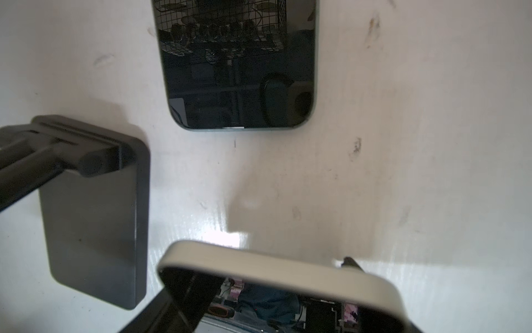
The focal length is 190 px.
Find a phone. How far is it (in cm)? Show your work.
Location: (239, 47)
Opposite edges: (162, 64), (315, 64)
Size in pixels = 315 − 162 = 153 px
Actual size ≈ 6.9 cm
Distance = focal length × actual size / size in pixels = 190 × 6.9 / 153 = 8.6 cm
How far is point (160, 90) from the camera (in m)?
0.095
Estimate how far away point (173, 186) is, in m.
0.107
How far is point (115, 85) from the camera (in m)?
0.097
